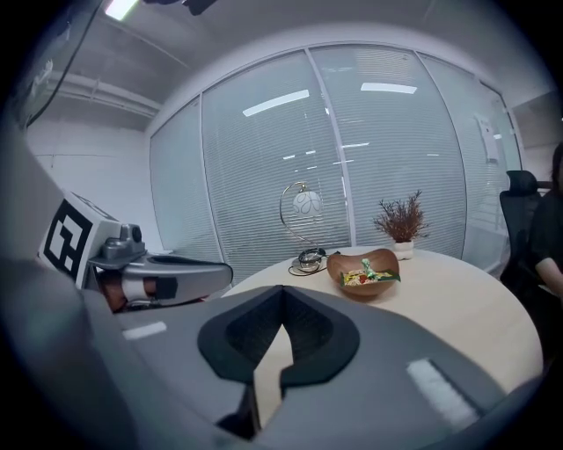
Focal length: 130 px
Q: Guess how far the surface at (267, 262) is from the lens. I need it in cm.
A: around 102.1 cm
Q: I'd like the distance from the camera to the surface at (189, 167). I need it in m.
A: around 1.072 m
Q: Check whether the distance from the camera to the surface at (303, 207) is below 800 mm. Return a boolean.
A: true
